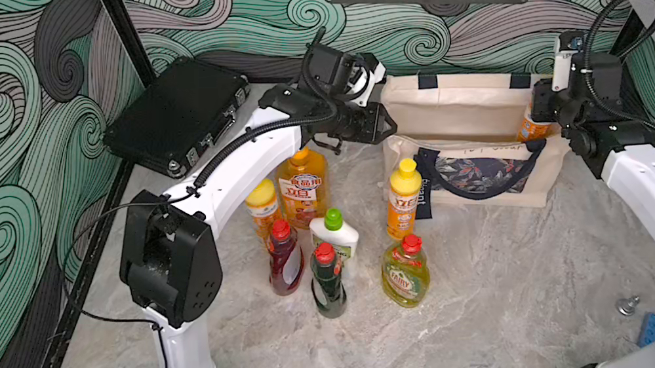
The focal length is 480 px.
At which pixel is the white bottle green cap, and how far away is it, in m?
(332, 228), 0.785 m
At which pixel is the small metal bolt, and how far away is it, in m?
(626, 306), 0.848 m
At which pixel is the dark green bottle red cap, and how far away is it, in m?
(330, 296), 0.775 m
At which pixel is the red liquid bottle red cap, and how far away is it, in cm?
(287, 262), 79.3 cm
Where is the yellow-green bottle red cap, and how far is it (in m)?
(407, 276), 0.789 m
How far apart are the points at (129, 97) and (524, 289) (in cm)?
99.1
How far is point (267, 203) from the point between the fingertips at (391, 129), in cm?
24.8
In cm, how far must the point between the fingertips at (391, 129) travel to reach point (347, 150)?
27.4
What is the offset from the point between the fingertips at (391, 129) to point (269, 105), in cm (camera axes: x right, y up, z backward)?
-17.5, 3.6, 23.3
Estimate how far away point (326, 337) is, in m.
0.83
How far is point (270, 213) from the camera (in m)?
0.82
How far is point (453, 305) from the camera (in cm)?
87.0
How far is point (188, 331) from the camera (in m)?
0.53
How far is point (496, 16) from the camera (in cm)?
113.5
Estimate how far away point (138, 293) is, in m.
0.51
